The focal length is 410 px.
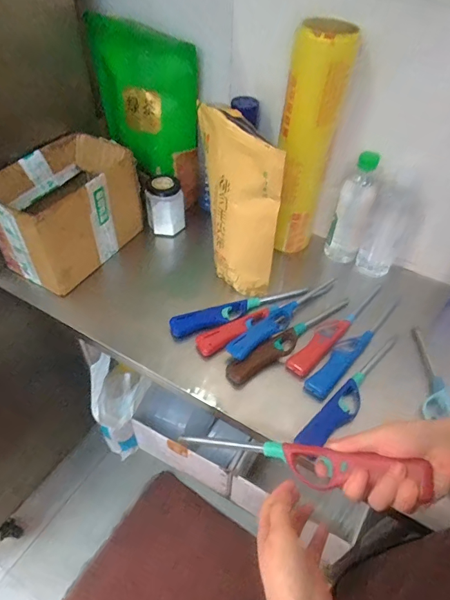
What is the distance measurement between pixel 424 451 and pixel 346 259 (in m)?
0.500

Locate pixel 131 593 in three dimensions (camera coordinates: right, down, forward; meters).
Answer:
(-0.236, 0.743, 1.011)

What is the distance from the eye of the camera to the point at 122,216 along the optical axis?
0.780 m

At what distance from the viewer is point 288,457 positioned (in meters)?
0.405

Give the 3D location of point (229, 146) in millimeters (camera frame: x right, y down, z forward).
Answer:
(7, -208, 561)

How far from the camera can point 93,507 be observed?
4.005 feet

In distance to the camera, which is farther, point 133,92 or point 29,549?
point 29,549

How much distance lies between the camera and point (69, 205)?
0.626m

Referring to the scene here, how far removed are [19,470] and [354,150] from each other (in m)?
1.042

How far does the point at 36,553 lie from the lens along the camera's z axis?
1102 mm

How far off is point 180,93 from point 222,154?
0.830ft

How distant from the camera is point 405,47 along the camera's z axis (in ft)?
2.036

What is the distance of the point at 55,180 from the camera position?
28.97 inches

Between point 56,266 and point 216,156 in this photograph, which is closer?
point 216,156

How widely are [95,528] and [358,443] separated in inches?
43.96

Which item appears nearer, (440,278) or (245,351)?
(245,351)

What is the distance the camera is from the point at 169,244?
32.81 inches

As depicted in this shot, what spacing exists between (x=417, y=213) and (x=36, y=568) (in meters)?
1.271

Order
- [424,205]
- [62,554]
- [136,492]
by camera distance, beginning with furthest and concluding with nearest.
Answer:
1. [136,492]
2. [62,554]
3. [424,205]

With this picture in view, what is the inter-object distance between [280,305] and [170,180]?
1.016 feet

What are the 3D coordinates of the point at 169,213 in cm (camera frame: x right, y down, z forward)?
(-10.6, -16.5, 79.3)

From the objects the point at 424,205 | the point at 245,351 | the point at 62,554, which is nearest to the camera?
the point at 245,351

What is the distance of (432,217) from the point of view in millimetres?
692
